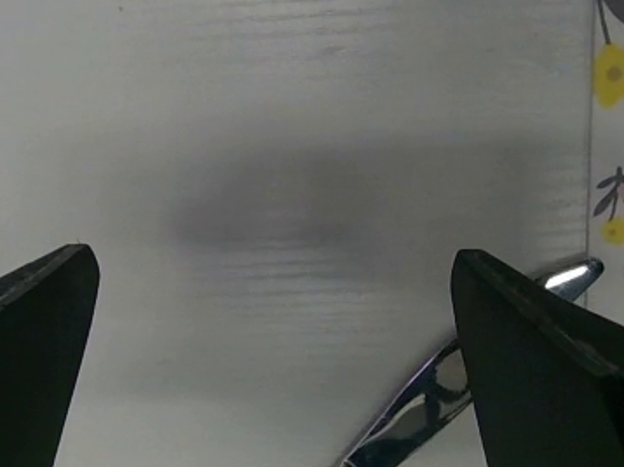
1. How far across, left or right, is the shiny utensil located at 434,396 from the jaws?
My estimate is 43 millimetres to the right.
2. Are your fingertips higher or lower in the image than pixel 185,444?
In the image, the fingertips appear higher than pixel 185,444.
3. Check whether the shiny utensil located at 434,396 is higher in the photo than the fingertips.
No.
